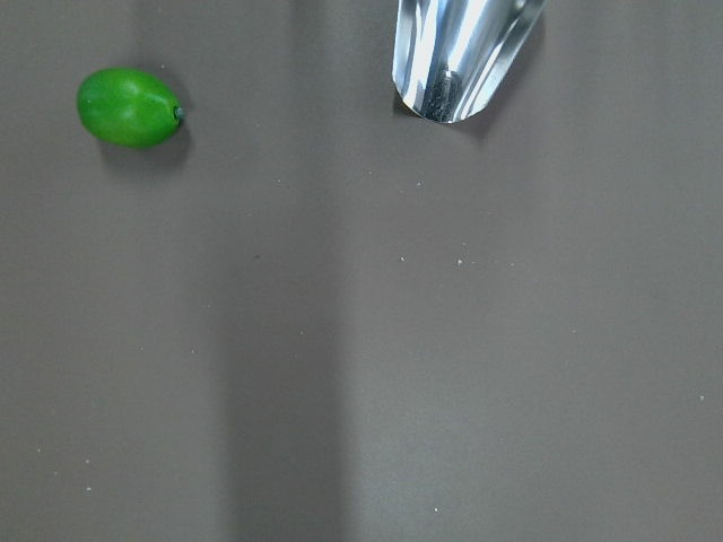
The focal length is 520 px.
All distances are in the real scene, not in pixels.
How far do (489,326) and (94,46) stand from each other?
36.5 centimetres

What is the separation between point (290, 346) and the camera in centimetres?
38.8

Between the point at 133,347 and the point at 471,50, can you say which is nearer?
the point at 471,50

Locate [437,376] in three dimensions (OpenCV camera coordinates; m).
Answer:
(0.054, 0.078, 0.380)

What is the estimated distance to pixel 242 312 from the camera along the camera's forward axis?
1.281ft

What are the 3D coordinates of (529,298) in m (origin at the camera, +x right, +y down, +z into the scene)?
(0.119, 0.021, 0.374)

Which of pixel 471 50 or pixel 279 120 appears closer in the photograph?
pixel 471 50

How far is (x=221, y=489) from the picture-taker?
394mm

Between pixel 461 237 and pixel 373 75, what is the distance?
0.444 ft

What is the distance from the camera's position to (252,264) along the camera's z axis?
0.390m

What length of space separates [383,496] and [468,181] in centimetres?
23.9

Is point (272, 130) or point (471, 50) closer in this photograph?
point (471, 50)

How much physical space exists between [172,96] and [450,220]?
0.705 feet

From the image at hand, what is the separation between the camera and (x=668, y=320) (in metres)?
0.368

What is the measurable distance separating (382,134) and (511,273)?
0.137 meters

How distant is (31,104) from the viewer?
1.320 ft

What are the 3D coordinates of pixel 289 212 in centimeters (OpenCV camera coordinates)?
(-5.4, -4.2, 38.7)

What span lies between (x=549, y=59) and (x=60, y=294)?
0.404m

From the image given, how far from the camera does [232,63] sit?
0.390m

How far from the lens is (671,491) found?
369mm

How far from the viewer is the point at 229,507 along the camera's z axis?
394mm
